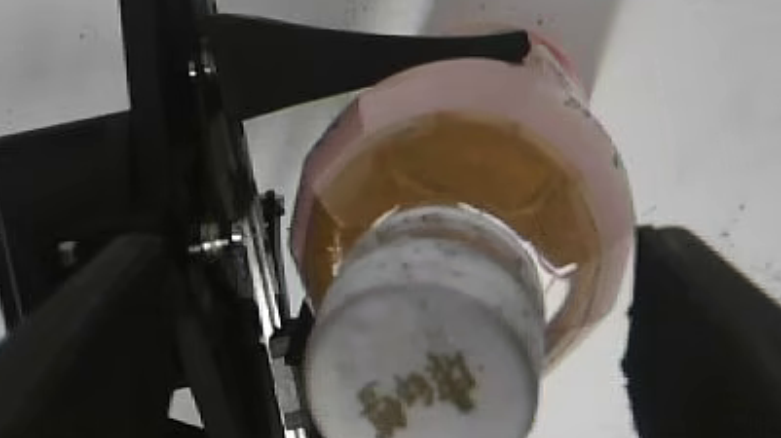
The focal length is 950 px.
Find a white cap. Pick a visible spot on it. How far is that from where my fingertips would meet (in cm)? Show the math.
Where the fingertips would meet: pixel (403, 302), depth ≈ 12.1 cm
White cap: pixel (421, 372), depth ≈ 11.7 cm
Ahead = object depth - fingertip depth = 11.7 - 12.1 = -0.4 cm
Right of the fingertips ≈ 0.2 cm
Down from the fingertips ≈ 0.8 cm
Distance = √(ahead² + right² + down²) = √((-0.4)² + 0.2² + 0.8²) = 0.9 cm
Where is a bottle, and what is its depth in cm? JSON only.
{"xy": [460, 234], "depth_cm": 12.5}
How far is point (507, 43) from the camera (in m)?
0.216
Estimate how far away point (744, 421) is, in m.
0.085
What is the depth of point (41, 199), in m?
0.197
